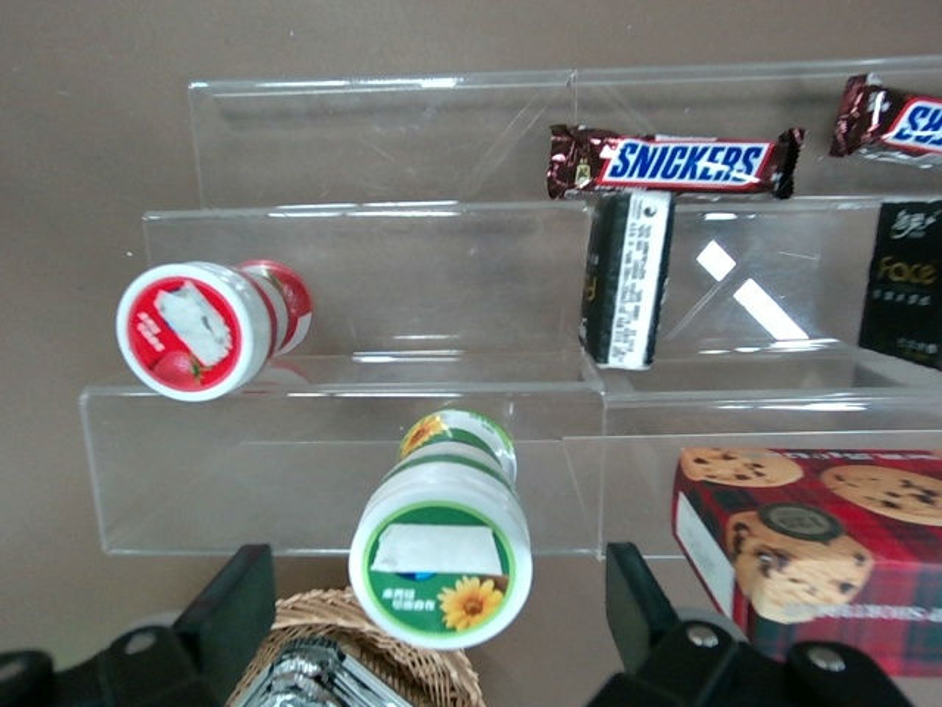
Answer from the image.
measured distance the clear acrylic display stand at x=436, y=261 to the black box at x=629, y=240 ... 169 millimetres
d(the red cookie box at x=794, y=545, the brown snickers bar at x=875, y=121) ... 274 millimetres
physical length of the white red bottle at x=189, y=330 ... 87 millimetres
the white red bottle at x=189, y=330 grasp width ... 52 millimetres
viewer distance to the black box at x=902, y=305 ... 262 millimetres
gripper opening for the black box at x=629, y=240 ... 35 millimetres
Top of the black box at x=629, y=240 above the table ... 142 millimetres
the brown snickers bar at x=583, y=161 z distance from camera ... 325 millimetres
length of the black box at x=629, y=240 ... 74 millimetres
